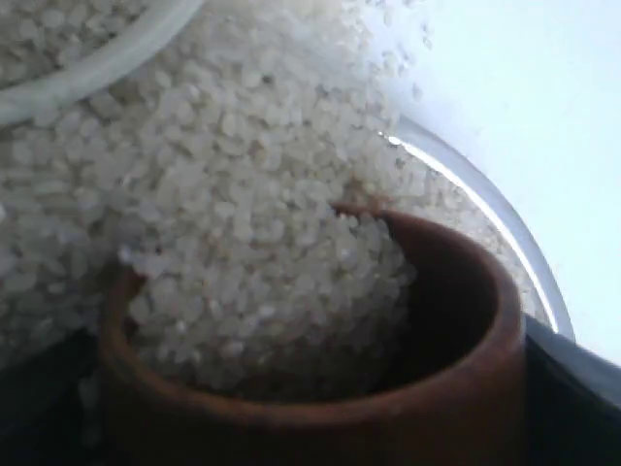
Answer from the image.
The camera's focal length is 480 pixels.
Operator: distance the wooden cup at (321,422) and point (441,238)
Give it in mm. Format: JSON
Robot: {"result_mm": 59}
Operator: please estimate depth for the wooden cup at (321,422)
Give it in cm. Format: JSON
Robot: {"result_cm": 5.8}
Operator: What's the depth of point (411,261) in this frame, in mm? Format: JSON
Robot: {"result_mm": 113}
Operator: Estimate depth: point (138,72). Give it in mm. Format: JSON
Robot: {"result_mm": 94}
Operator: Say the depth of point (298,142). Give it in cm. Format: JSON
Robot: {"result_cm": 11.0}
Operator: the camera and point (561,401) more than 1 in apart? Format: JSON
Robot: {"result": true}
